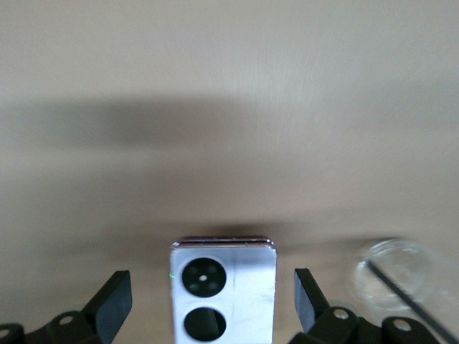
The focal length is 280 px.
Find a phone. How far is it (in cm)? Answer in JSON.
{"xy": [224, 275], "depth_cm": 20.7}
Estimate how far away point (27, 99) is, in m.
0.185
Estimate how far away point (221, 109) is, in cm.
19.1
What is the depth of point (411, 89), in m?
0.191
